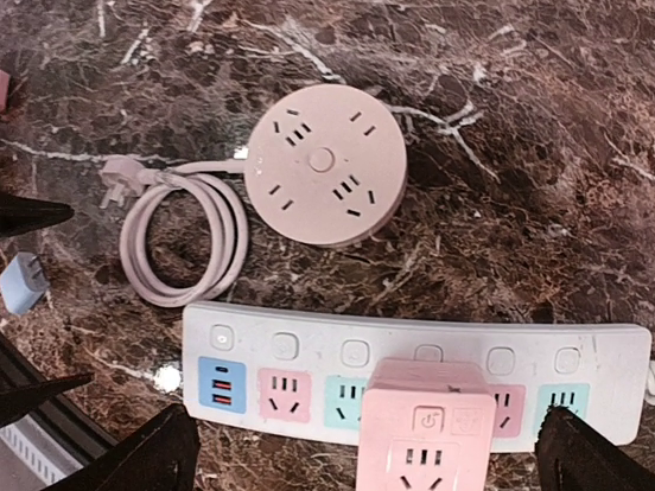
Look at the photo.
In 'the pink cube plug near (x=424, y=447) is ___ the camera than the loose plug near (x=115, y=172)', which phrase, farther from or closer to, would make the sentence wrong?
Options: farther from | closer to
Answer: farther from
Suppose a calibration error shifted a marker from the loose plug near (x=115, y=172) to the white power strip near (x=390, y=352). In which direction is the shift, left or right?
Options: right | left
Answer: right
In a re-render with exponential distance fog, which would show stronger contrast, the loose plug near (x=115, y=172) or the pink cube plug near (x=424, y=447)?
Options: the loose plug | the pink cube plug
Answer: the pink cube plug
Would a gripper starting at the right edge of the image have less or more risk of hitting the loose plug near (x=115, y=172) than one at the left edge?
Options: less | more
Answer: less
